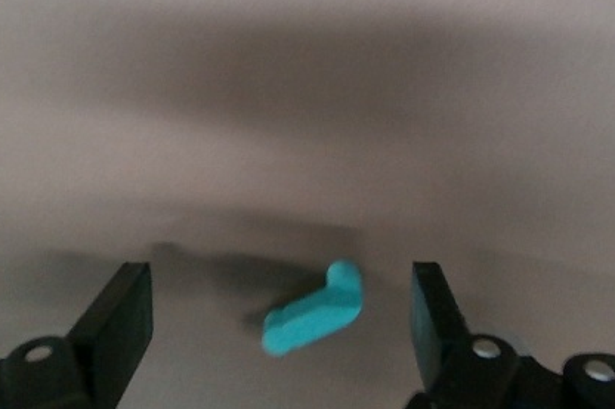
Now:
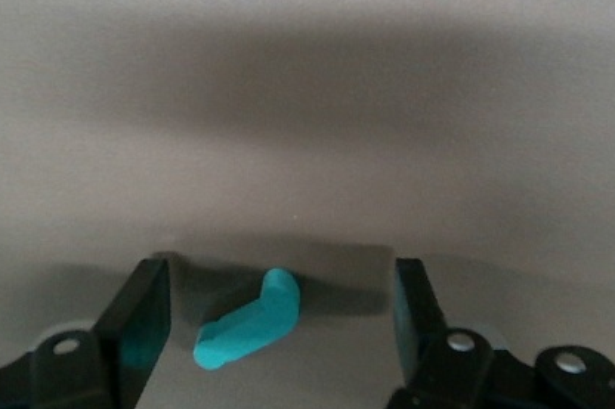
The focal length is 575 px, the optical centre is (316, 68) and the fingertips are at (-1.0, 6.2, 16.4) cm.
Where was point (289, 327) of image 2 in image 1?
[352, 316]
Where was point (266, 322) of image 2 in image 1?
[331, 311]
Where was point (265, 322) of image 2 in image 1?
[329, 311]
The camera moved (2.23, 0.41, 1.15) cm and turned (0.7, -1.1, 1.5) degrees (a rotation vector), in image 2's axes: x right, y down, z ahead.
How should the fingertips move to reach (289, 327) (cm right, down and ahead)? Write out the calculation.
Match in image 1: (352, 316)
Lens distortion: small
Corrected for the turn = (352, 316) rotated by (-0.7, 1.1, -1.5) degrees = (370, 324)
Parallax in x = 370 - 289 = 81 px
Pixels from centre = 370 - 316 = 54 px
Depth = (focal length * move right - pixels from centre * move ahead) / parallax = (575 * 2.23 - 54 * 1.15) / 81 = (1282.25 - 62.1) / 81 = 1220.15 / 81 = 15.1 cm
Right of the camera = (x - centre x) * depth / focal length = (289 - 316) * 15.1 / 575 = -0.7 cm
Down from the camera = (y - centre y) * depth / focal length = (327 - 68) * 15.1 / 575 = 6.8 cm
Offset = (right, down, depth) - fingertips = (-0.7, 6.8, 15.1) - (-1.0, 6.2, 16.4) = (0.3, 0.6, -1.3) cm
Between the fingers? yes
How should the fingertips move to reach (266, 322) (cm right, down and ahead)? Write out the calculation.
Match in image 1: (331, 311)
Lens distortion: small
Corrected for the turn = (331, 311) rotated by (-0.7, 1.1, -1.5) degrees = (349, 319)
Parallax in x = 349 - 266 = 83 px
Pixels from centre = 349 - 316 = 33 px
Depth = (focal length * move right - pixels from centre * move ahead) / parallax = (575 * 2.23 - 33 * 1.15) / 83 = (1282.25 - 37.95) / 83 = 1244.3 / 83 = 15.0 cm
Right of the camera = (x - centre x) * depth / focal length = (266 - 316) * 15.0 / 575 = -1.3 cm
Down from the camera = (y - centre y) * depth / focal length = (322 - 68) * 15.0 / 575 = 6.6 cm
Offset = (right, down, depth) - fingertips = (-1.3, 6.6, 15.0) - (-1.0, 6.2, 16.4) = (-0.3, 0.4, -1.4) cm
Between the fingers? yes
